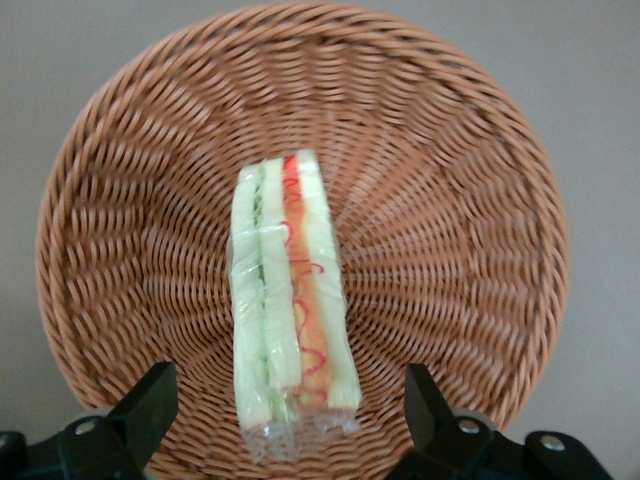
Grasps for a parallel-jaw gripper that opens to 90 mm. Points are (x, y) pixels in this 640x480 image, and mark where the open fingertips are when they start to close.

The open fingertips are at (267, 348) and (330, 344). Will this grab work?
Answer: No

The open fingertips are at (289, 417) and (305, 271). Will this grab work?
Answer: No

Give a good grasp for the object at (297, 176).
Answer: [[216, 318], [367, 285]]

